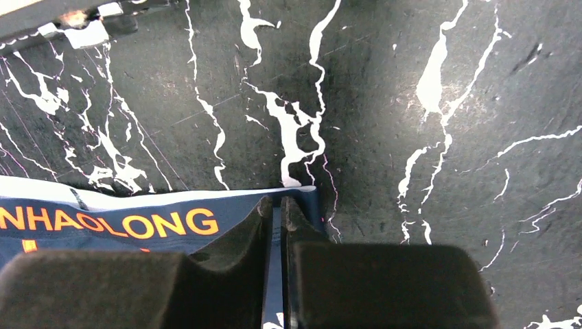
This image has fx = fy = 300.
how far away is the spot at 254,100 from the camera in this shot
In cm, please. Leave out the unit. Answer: 12.7
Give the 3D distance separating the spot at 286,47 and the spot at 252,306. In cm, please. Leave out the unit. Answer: 9.1
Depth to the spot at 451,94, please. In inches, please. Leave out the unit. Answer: 4.3
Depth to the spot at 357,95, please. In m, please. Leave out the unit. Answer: 0.116
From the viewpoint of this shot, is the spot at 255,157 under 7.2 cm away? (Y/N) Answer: N
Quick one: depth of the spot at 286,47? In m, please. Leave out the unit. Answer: 0.112
